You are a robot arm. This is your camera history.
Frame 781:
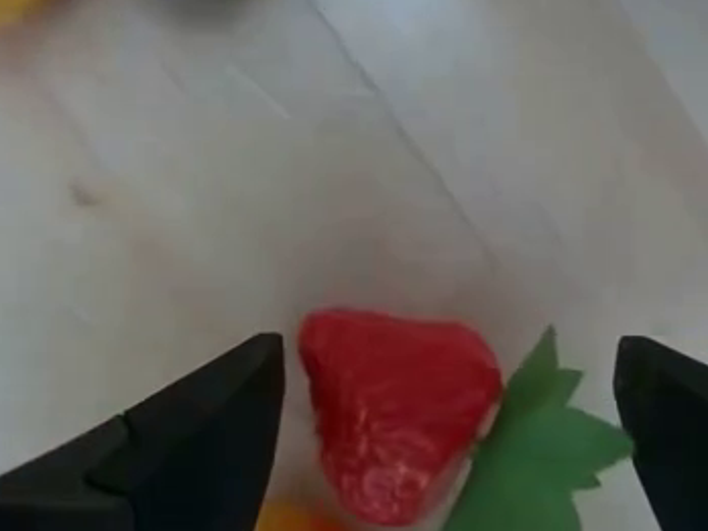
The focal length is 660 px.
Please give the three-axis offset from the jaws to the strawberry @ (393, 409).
1.0 centimetres left, 0.1 centimetres down and 1.2 centimetres back
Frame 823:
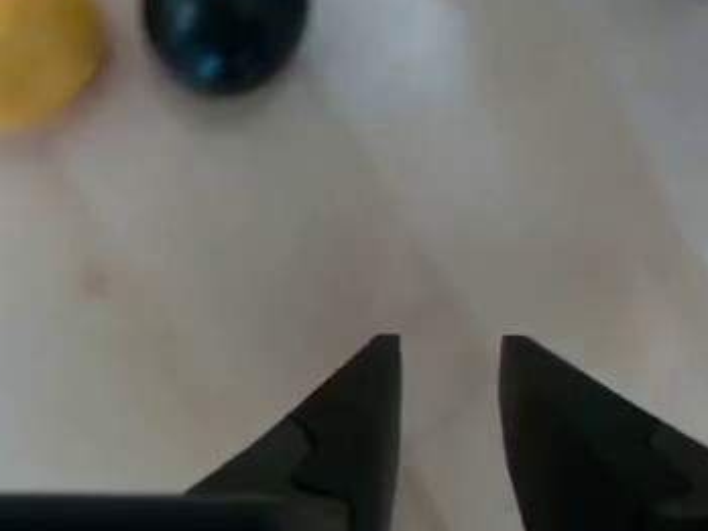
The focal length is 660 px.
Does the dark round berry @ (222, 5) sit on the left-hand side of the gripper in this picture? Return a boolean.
true
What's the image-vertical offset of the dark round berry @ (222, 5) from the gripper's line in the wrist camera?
5.5 centimetres up
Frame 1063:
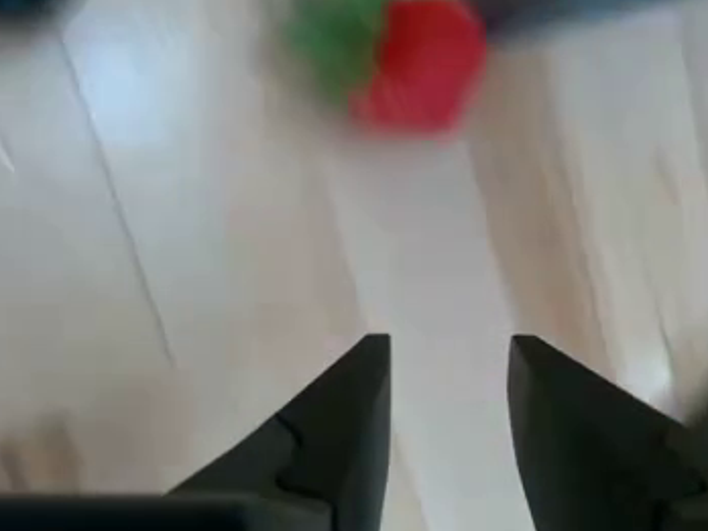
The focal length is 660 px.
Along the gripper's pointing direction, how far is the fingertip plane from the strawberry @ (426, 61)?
around 4.6 centimetres
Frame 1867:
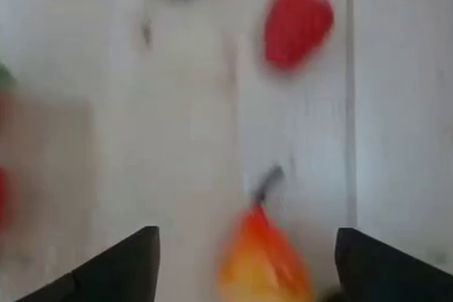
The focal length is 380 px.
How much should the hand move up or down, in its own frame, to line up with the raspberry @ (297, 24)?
6.0 centimetres up
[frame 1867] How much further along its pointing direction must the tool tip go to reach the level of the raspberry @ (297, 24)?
around 4.4 centimetres
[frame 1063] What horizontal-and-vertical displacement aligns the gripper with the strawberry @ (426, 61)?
0.3 centimetres left and 4.4 centimetres up
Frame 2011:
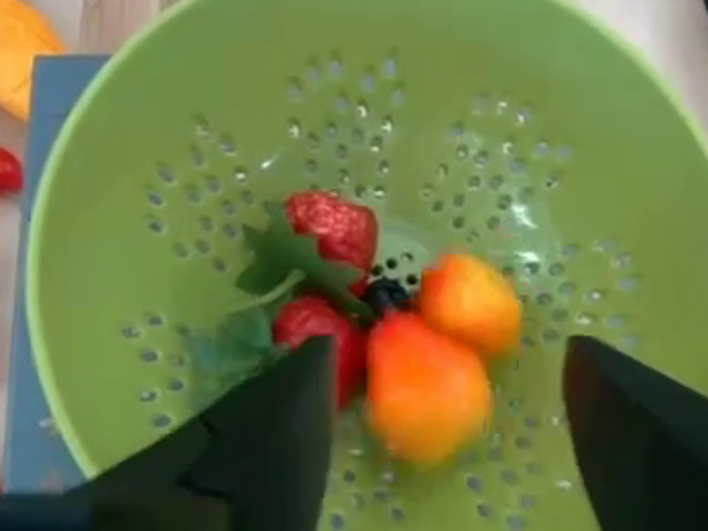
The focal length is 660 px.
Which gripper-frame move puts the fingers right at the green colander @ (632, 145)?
5.4 centimetres right, 2.0 centimetres up and 7.8 centimetres forward
